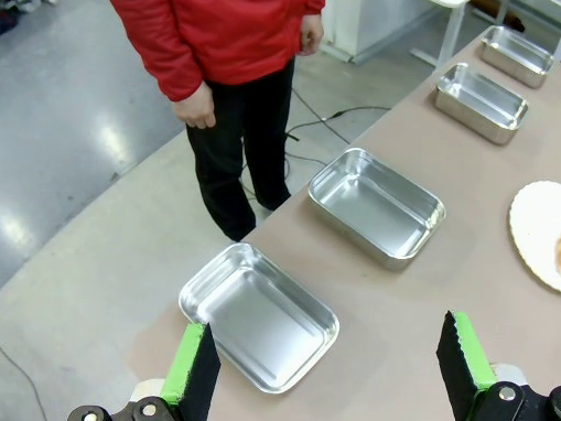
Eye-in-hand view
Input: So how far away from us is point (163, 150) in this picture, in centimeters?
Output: 191.6 centimeters.
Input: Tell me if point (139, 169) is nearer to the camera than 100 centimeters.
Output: No.
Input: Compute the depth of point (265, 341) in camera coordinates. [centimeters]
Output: 50.2 centimeters.
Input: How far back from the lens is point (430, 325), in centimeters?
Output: 50.4 centimeters.
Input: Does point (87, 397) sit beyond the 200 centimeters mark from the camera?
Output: No.
